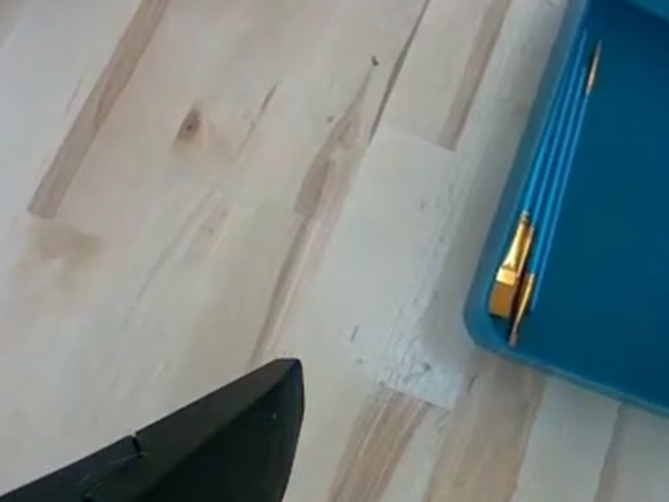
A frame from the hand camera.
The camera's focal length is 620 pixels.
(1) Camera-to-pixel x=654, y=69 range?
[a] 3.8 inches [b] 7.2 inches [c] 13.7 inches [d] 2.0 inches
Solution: c
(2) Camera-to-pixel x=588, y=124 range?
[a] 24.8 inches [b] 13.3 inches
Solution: b
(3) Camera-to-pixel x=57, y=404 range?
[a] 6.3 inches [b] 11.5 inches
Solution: b
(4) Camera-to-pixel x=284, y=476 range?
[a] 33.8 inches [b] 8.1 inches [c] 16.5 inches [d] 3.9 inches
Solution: d
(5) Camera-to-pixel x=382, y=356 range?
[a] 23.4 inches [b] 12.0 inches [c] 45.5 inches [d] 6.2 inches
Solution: b
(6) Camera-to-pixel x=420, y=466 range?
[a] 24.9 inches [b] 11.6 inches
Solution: b
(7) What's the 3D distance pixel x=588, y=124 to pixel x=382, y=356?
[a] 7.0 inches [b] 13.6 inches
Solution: a
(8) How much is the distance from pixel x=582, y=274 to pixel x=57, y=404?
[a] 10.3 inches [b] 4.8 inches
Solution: a
